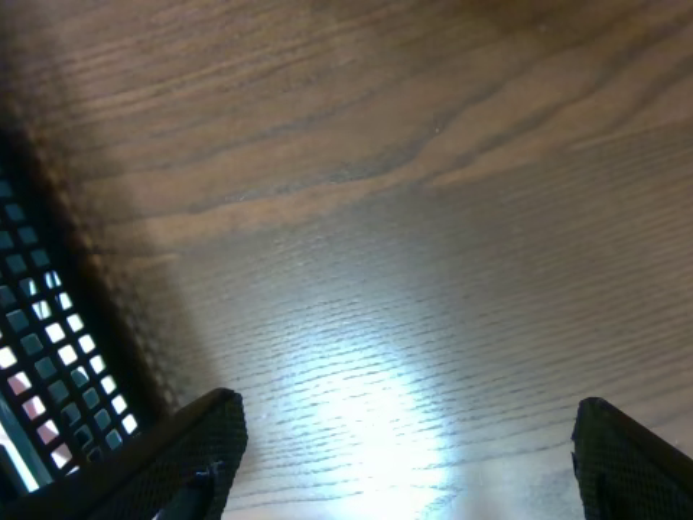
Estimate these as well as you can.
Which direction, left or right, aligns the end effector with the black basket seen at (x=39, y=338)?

Left

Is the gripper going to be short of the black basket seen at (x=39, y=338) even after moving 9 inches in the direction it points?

No

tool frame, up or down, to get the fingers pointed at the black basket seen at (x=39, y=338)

Down

